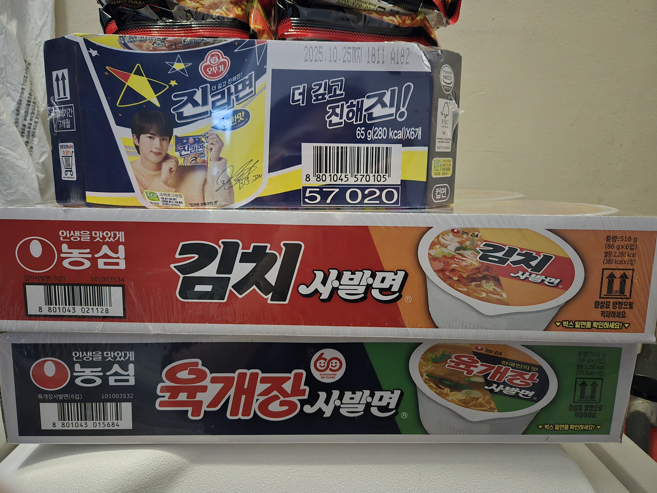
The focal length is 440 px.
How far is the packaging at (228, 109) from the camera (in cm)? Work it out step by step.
Edges: (48, 119), (458, 130)
True size ≈ 36.8 cm
Size in the image = √((458 − 48)² + (130 − 119)²) = 410 px
Distance from the camera = focal length × true size ÷ size in the image = 440 × 36.8 ÷ 410 = 39.5 cm
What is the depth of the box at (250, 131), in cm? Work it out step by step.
Edges: (49, 118), (457, 128)
True size ≈ 36.7 cm
Size in the image = √((457 − 49)² + (128 − 118)²) = 408 px
Distance from the camera = focal length × true size ÷ size in the image = 440 × 36.7 ÷ 408 = 39.6 cm
